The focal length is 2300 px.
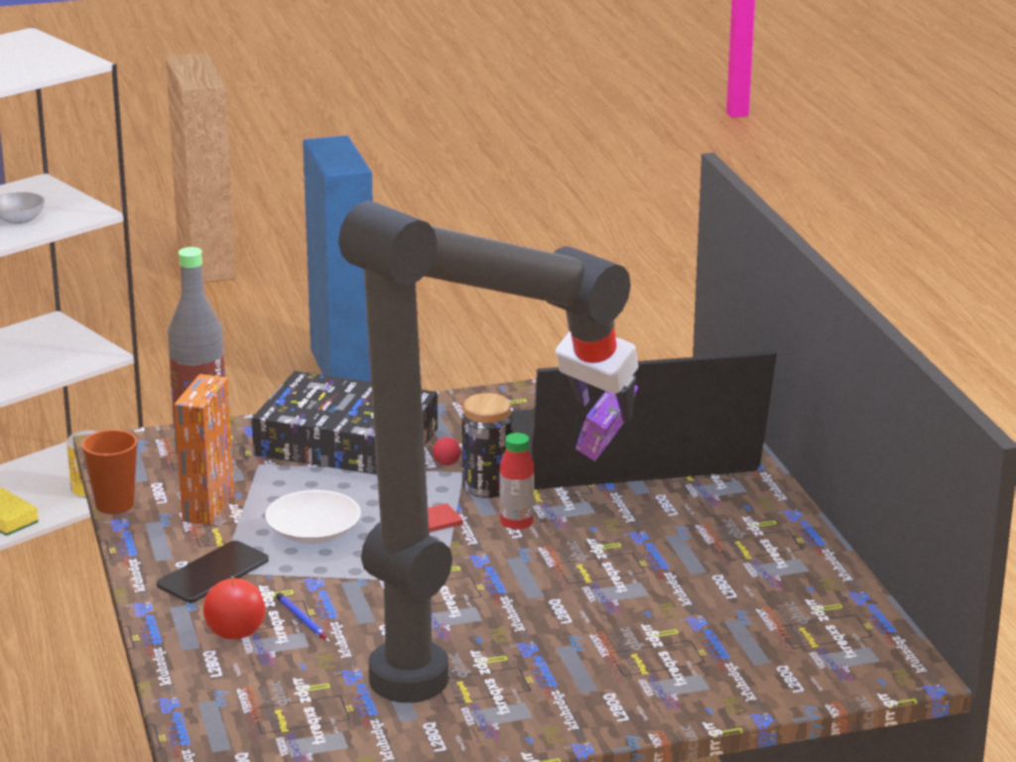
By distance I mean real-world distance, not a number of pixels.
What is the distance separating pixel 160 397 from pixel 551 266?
2.31 meters

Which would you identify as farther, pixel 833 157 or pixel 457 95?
pixel 457 95

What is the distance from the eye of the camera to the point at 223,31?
22.900ft

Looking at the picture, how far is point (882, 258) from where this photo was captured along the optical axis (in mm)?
5437

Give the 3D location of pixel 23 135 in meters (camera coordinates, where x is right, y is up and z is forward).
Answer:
(-1.296, 0.657, 6.160)

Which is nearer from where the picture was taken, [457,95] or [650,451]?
[650,451]

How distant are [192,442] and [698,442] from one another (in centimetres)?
68.6

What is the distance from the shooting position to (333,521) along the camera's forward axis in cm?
306.0

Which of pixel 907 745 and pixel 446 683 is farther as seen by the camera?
pixel 907 745

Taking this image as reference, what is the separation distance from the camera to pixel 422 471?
2.58 meters

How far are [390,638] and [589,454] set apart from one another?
14.43 inches

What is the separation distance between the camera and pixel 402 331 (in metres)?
2.48

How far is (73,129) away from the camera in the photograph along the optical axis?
6203 millimetres

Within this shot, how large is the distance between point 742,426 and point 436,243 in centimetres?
81.5

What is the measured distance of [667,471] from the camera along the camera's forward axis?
10.403 feet

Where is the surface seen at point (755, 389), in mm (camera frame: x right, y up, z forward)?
(334, -11, 3103)

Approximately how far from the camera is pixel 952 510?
270.7cm

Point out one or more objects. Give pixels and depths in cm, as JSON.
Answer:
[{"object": "pen", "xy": [301, 616], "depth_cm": 284.2}]
